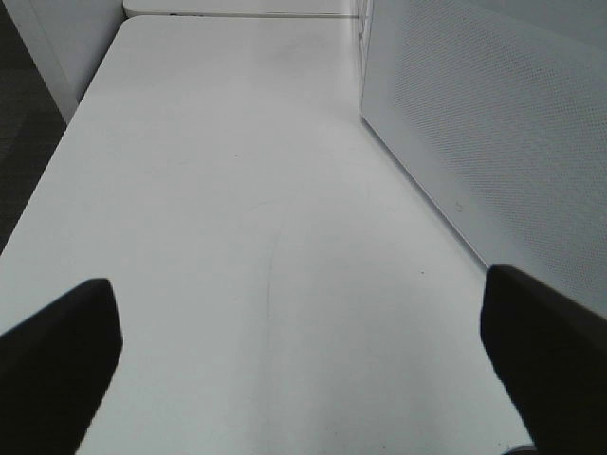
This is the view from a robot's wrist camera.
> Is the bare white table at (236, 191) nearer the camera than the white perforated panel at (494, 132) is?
Nope
